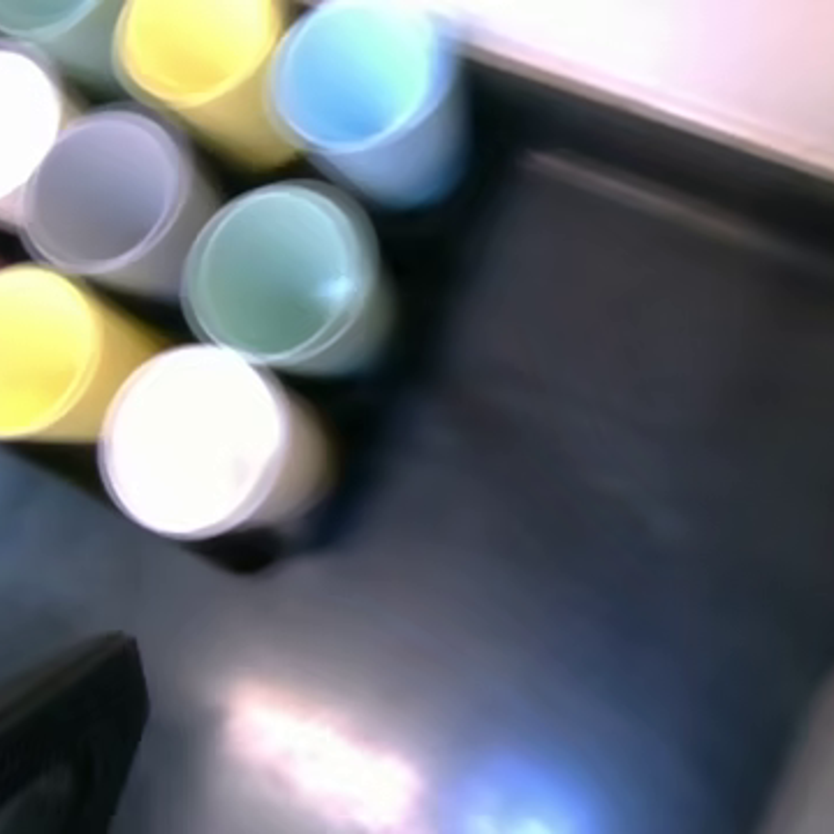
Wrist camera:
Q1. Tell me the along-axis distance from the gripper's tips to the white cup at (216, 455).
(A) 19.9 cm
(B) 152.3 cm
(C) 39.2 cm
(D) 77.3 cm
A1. A

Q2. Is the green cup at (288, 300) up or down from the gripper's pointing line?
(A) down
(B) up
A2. A

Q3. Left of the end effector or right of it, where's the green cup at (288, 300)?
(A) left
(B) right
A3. A

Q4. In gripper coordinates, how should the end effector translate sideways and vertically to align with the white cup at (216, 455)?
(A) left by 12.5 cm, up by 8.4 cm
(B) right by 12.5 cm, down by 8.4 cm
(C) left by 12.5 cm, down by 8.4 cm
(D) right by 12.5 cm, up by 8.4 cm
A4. C

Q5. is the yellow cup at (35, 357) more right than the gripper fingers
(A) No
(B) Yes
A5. A

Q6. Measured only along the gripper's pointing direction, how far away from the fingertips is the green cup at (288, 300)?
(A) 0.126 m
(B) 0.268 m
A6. B

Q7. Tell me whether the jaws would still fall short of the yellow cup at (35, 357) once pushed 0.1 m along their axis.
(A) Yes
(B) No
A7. A

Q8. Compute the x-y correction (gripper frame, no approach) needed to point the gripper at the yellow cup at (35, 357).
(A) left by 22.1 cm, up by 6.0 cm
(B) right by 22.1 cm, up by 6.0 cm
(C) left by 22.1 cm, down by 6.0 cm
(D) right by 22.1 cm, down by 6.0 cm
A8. C

